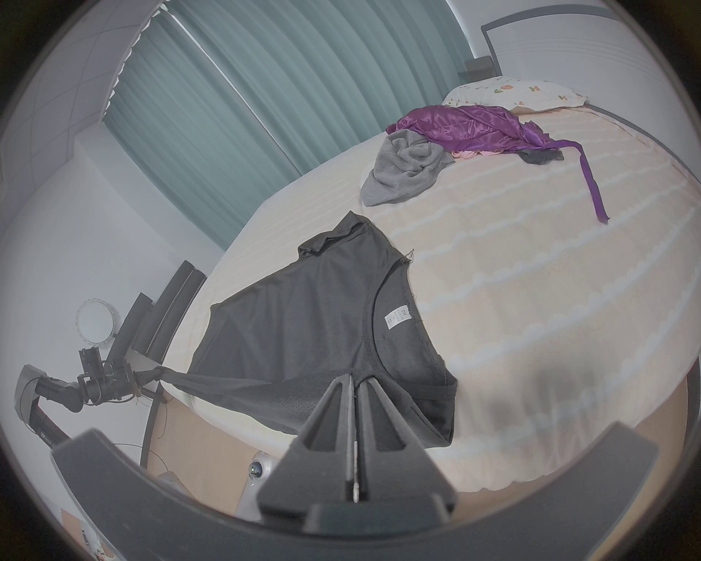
Is distance camera to point x=188, y=174 smaller than 84 cm?
no
Is distance camera to point x=235, y=131 smaller than 230 cm?
yes
Is distance camera to point x=180, y=239 smaller than 400 cm?
yes
Is distance camera to point x=446, y=393 smaller than 32 cm?
yes
Is distance camera to point x=508, y=333 smaller than 30 cm?
yes
Is distance camera to point x=209, y=343 smaller than 30 cm?
no
